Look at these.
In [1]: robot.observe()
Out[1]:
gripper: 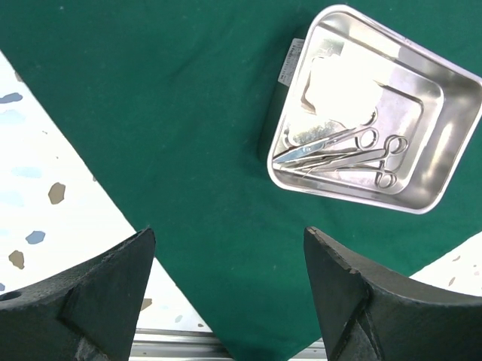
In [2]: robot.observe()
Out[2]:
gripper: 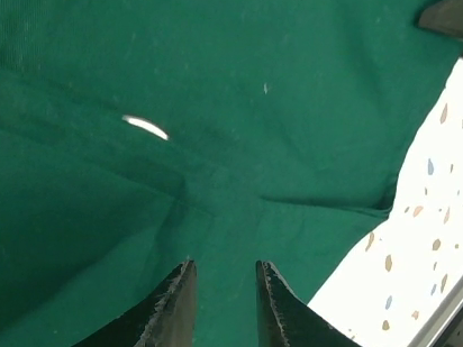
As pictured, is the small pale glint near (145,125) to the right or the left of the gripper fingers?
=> Left.
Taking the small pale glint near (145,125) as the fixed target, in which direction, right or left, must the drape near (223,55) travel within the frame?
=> Left.
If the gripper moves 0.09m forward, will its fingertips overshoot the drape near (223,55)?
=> No.
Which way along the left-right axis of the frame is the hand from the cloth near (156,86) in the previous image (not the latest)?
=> Right.
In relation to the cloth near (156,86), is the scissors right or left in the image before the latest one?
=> Right.
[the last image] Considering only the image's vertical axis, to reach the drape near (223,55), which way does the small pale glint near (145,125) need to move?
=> Up.
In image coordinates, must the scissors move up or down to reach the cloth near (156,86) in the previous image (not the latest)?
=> Up.
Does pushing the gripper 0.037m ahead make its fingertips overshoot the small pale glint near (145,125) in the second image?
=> No.
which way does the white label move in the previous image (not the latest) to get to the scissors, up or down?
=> Down.
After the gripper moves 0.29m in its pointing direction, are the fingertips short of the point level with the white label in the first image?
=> No.
